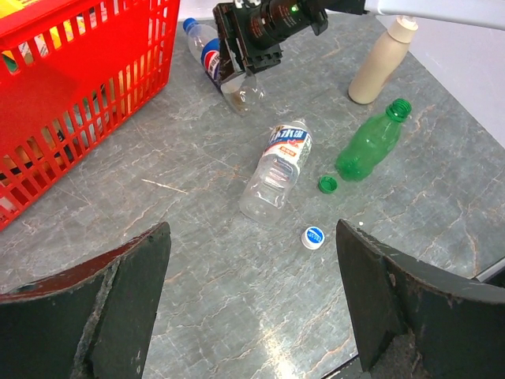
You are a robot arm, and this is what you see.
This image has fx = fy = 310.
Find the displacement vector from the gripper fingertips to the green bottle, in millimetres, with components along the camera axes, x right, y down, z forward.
(176, -98, 296)
